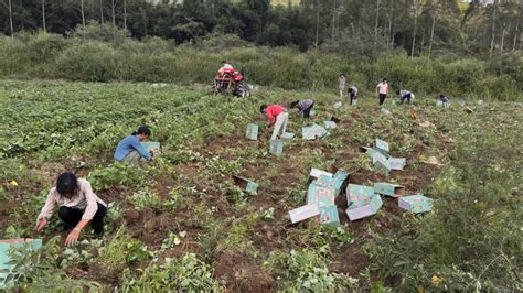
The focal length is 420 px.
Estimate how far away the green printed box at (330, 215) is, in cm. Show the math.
Endpoints: (319, 214), (338, 214)
Real size ≈ 21.4 cm
Apparent size = 338 - 319 = 19 px
Depth = focal length · real size / apparent size = 420 · 21.4 / 19 = 473.1 cm
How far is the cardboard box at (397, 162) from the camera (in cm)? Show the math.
Endpoints: (388, 160), (406, 160)
Real size ≈ 28.1 cm
Apparent size = 406 - 388 = 18 px
Depth = focal length · real size / apparent size = 420 · 28.1 / 18 = 655.7 cm
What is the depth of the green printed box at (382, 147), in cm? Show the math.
Endpoints: (375, 138), (389, 155)
Real size ≈ 39.1 cm
Apparent size = √((389 - 375)² + (155 - 138)²) = 22 px
Depth = focal length · real size / apparent size = 420 · 39.1 / 22 = 746.5 cm
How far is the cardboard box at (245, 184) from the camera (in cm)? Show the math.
Endpoints: (231, 176), (258, 188)
Real size ≈ 38.1 cm
Apparent size = √((258 - 231)² + (188 - 176)²) = 30 px
Depth = focal length · real size / apparent size = 420 · 38.1 / 30 = 533.4 cm
